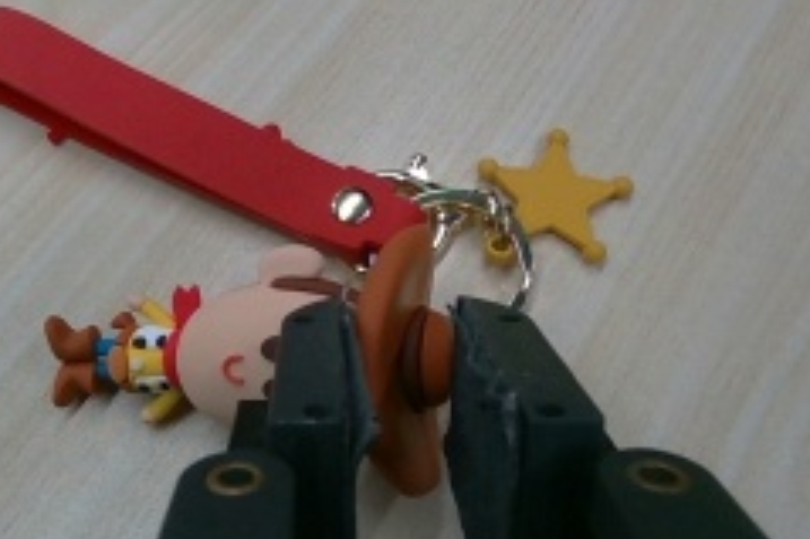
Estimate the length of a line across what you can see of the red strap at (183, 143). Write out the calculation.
Actual span: about 1.7 cm
Edge pixels: (168, 178), (203, 101)
Span in pixels = sqrt((203 - 168)^2 + (178 - 101)^2) = 85 px
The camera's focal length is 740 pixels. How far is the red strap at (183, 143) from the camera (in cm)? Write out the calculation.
Depth = focal length * actual span / span in pixels = 740 * 1.7 / 85 = 14.8 cm
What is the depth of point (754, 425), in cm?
12.7
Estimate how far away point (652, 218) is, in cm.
14.4
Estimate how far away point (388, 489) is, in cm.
11.4
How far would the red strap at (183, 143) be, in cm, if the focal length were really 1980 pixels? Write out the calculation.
Depth = focal length * actual span / span in pixels = 1980 * 1.7 / 85 = 39.6 cm
